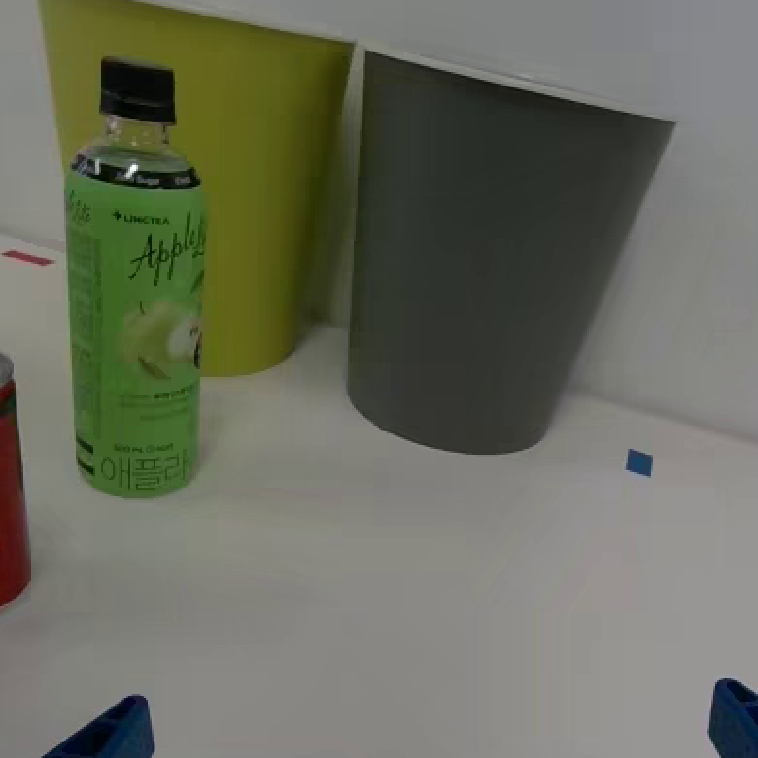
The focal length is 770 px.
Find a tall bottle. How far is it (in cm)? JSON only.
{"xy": [138, 284], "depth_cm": 34.8}
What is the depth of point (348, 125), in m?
0.580
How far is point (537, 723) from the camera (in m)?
0.327
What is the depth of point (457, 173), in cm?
42.1
